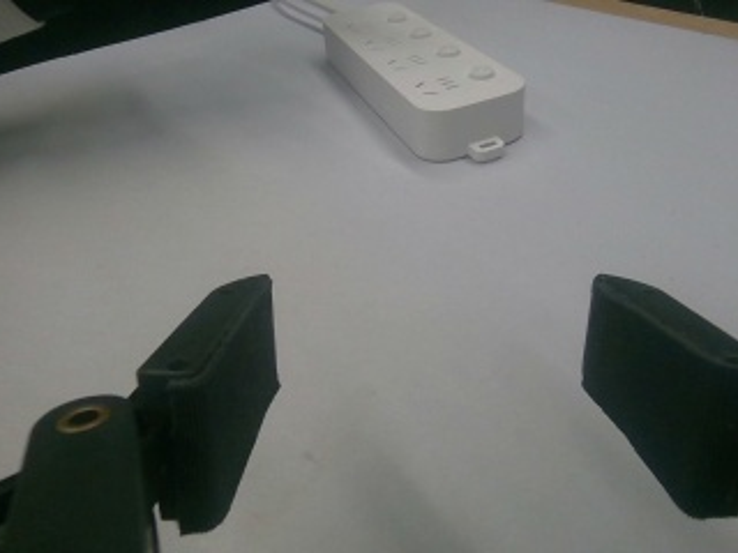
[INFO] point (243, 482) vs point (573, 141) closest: Point (243, 482)
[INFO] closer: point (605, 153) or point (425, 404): Point (425, 404)
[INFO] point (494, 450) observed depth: 157 millimeters
